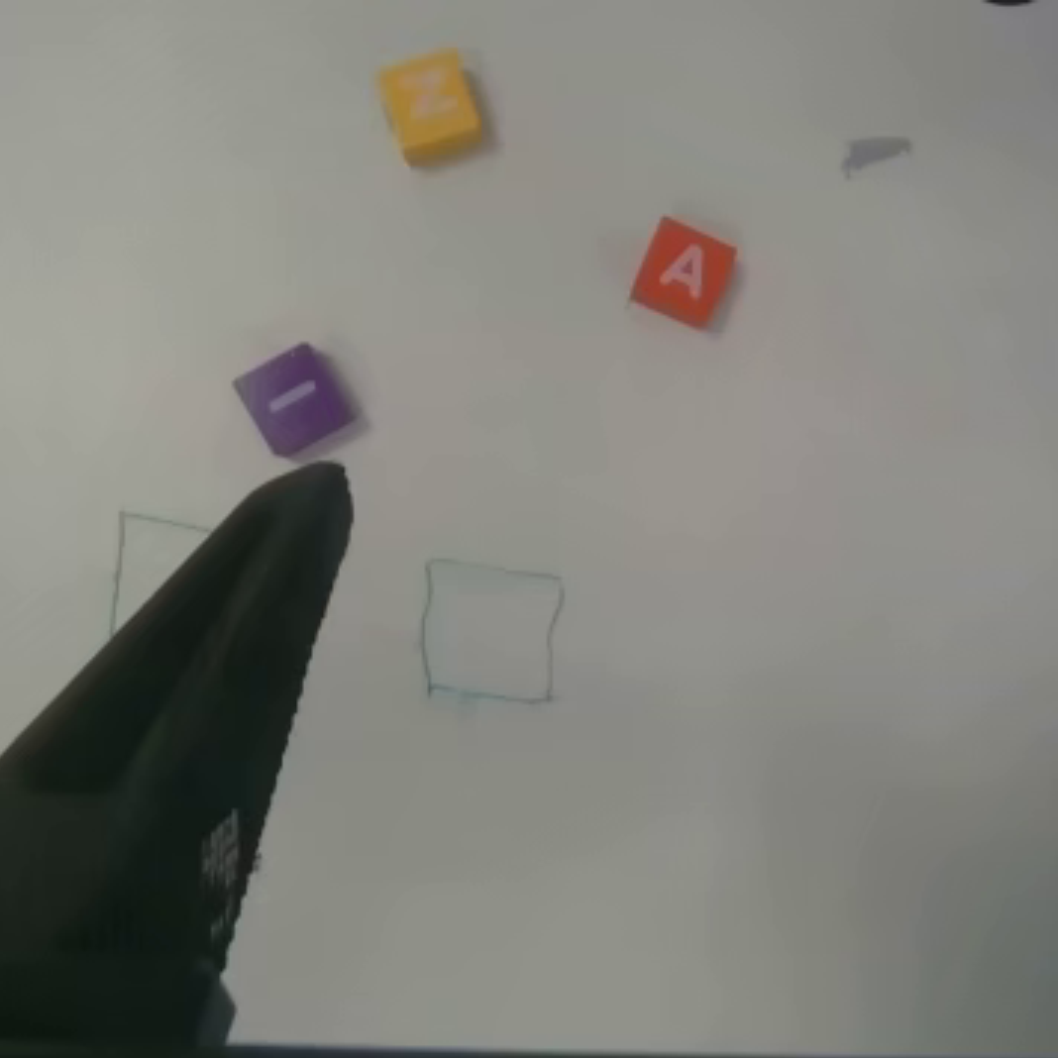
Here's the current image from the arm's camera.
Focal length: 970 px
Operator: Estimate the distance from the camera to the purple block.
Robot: 33.6 cm.
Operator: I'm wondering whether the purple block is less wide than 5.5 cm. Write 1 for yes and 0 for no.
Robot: 1
